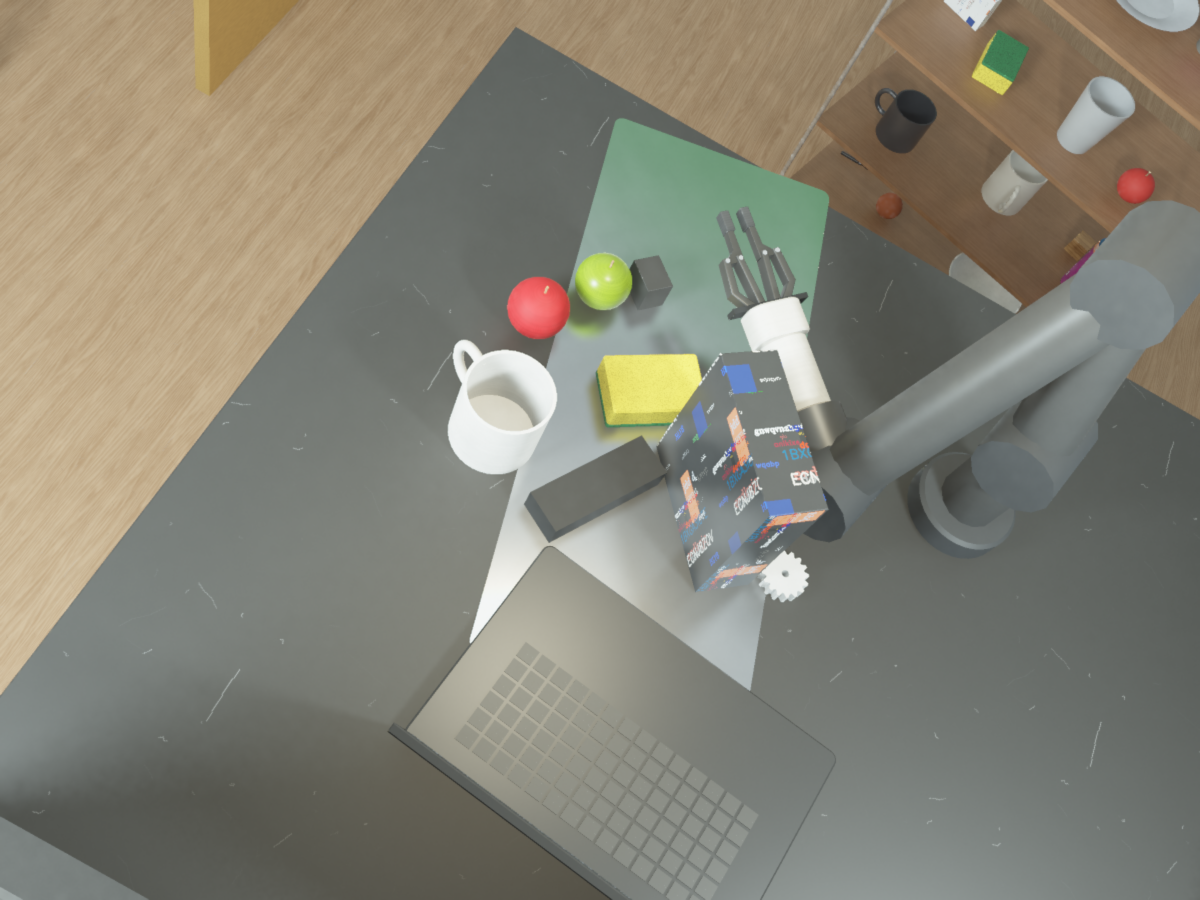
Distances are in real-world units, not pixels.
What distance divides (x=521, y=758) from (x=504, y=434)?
29.1cm

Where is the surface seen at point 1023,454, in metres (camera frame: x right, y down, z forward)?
(0.394, 0.004, 1.184)

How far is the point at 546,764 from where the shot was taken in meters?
1.123

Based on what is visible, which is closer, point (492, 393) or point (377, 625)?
point (377, 625)

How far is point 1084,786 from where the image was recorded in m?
1.269

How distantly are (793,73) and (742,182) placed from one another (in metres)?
1.560

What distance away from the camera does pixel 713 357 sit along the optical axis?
4.516 feet

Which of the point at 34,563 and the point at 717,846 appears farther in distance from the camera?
the point at 34,563

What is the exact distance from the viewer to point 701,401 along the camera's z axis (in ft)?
3.905

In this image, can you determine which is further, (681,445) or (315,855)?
(681,445)

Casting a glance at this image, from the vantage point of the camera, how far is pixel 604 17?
284.8 cm

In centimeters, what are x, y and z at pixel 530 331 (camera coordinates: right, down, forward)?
(-7.1, -12.0, 129.2)

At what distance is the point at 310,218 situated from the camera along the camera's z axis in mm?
2417

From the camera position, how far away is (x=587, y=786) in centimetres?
112.5

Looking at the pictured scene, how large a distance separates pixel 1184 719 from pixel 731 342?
0.619 meters

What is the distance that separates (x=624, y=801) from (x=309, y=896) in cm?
27.9

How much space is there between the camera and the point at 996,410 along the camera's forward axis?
112.1cm
